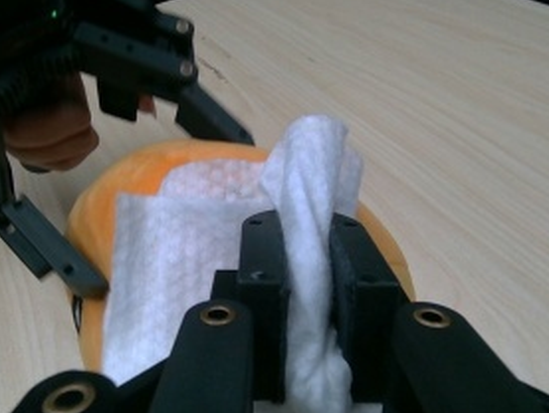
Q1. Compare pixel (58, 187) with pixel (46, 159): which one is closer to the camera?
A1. Pretty sure it's pixel (46, 159).

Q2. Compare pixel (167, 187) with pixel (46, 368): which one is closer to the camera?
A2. Pretty sure it's pixel (167, 187).

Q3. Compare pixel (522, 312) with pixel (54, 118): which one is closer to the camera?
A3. Pretty sure it's pixel (54, 118).

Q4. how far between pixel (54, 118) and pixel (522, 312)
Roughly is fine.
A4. Approximately 24 centimeters.

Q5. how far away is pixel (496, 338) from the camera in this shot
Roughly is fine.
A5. Roughly 21 centimeters from the viewpoint.

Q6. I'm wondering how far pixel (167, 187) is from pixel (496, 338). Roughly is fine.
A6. Around 18 centimeters, point to point.

